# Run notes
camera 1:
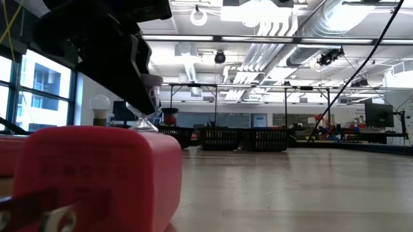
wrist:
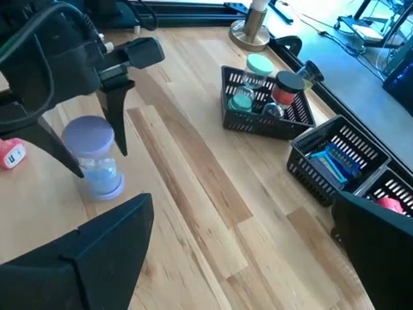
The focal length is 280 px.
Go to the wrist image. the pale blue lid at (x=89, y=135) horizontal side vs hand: left
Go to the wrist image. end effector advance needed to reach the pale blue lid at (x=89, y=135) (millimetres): 149
